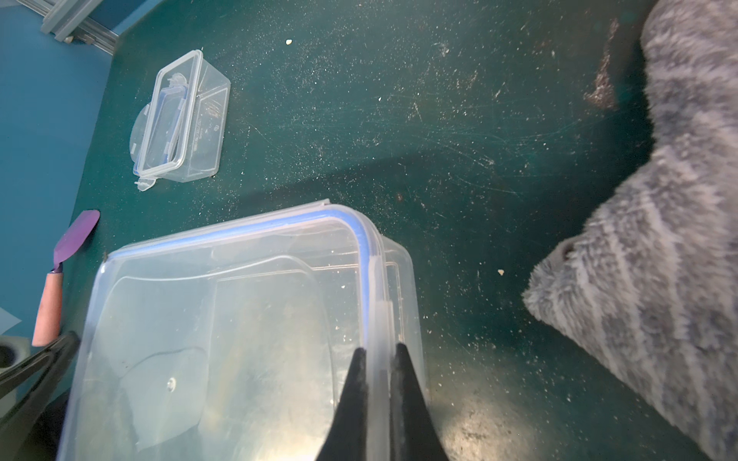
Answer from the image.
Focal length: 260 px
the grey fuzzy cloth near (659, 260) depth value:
9.4 cm
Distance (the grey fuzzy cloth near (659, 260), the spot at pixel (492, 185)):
8.5 cm
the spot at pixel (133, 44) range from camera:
51.7 cm
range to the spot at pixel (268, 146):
27.0 cm
